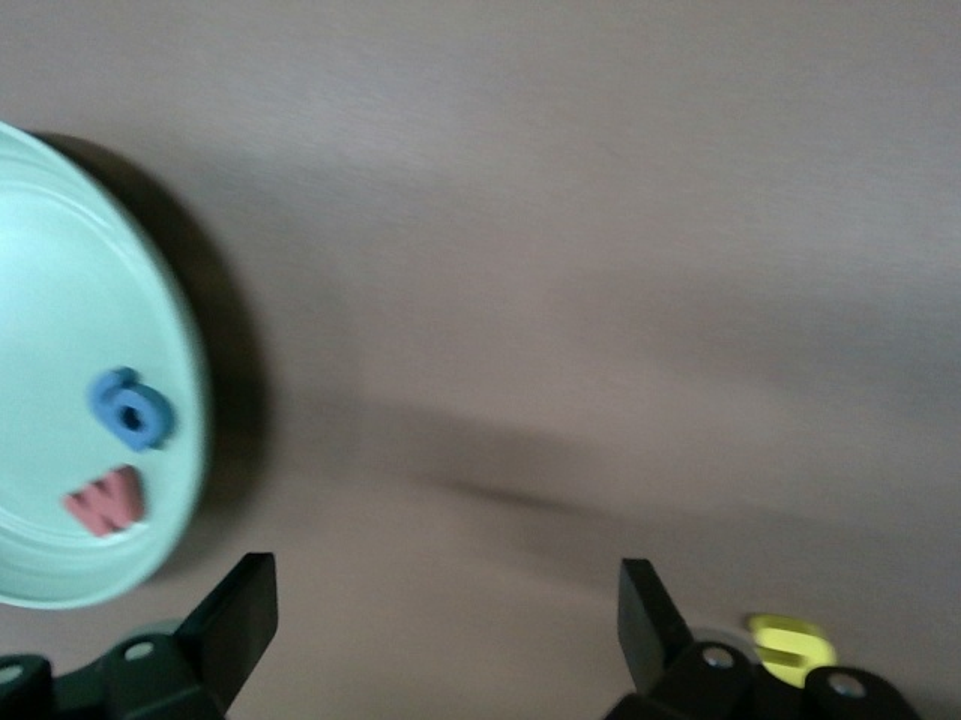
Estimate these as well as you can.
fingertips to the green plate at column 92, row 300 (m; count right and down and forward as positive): -0.148, -0.082, 0.075
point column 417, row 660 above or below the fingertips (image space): below
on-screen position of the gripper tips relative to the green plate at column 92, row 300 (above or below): below
